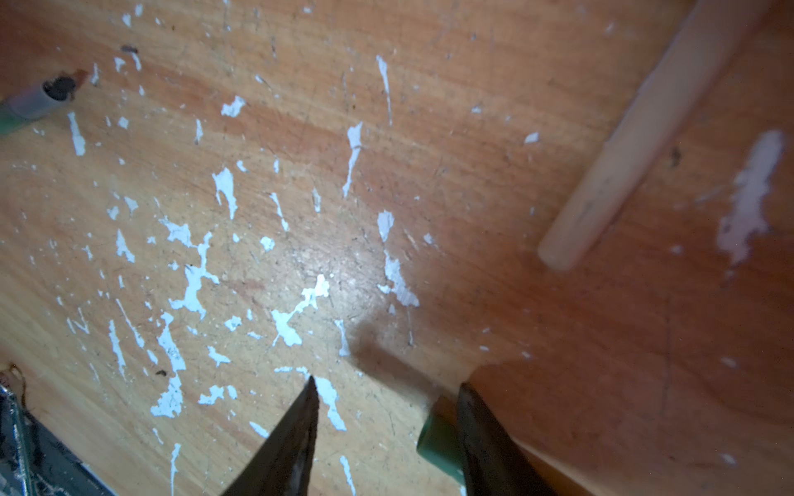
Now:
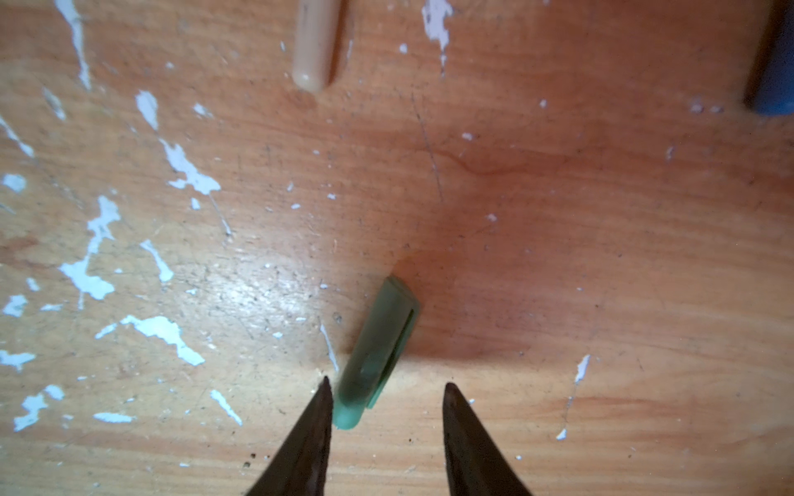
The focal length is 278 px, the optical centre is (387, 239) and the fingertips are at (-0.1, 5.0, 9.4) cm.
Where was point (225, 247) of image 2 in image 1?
[402, 353]
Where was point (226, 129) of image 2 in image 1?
[444, 262]
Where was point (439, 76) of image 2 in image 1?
[715, 289]
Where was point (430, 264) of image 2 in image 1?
[615, 466]
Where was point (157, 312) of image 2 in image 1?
[325, 375]
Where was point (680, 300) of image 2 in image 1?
out of view
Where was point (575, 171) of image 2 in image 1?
out of view
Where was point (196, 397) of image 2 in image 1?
[327, 453]
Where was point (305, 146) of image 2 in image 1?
[517, 302]
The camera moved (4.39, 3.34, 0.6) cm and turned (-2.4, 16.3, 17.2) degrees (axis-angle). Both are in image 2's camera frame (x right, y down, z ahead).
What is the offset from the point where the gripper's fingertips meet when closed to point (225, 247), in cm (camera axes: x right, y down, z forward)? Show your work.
Match in image 1: (402, 353)
Lens distortion: small
With the camera's turn undone = (402, 353) rotated by (2.4, -16.3, -17.2) degrees = (355, 343)
Shift in x = 355 − 225 = 130 px
Pixels from centre = 355 − 387 = -32 px
Depth = (focal length × move right − pixels from centre × move ahead) / shift = (278 × 4.39 − (-32) × 0.6) / 130 = (1220.42 − (-19.2)) / 130 = 1239.62 / 130 = 9.5 cm
Right of the camera = (x − centre x) × depth / focal length = (225 − 387) × 9.5 / 278 = -5.5 cm
Down from the camera = (y − centre y) × depth / focal length = (247 − 239) × 9.5 / 278 = 0.3 cm
Offset = (right, down, depth) − fingertips = (-5.5, 0.3, 9.5) − (-0.1, 5.0, 9.4) = (-5.4, -4.7, 0.1) cm
Between the fingers? no
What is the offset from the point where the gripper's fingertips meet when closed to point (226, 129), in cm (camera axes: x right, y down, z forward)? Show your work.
Match in image 1: (444, 262)
Lens distortion: small
With the camera's turn undone = (444, 262) rotated by (2.4, -16.3, -17.2) degrees = (368, 244)
Shift in x = 368 − 226 = 142 px
Pixels from centre = 368 − 387 = -19 px
Depth = (focal length × move right − pixels from centre × move ahead) / shift = (278 × 4.39 − (-19) × 0.6) / 142 = (1220.42 − (-11.4)) / 142 = 1231.82 / 142 = 8.7 cm
Right of the camera ≈ -5.0 cm
Down from the camera ≈ -3.2 cm
Offset = (right, down, depth) − fingertips = (-5.0, -3.2, 8.7) − (-0.1, 5.0, 9.4) = (-4.9, -8.2, -0.7) cm
Between the fingers? no
